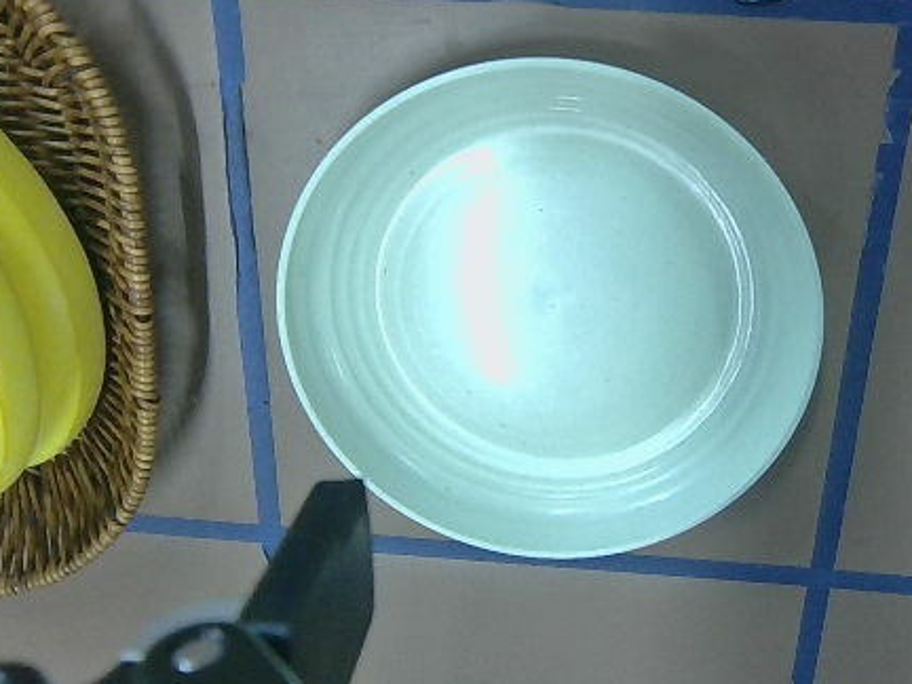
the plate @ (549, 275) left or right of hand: left
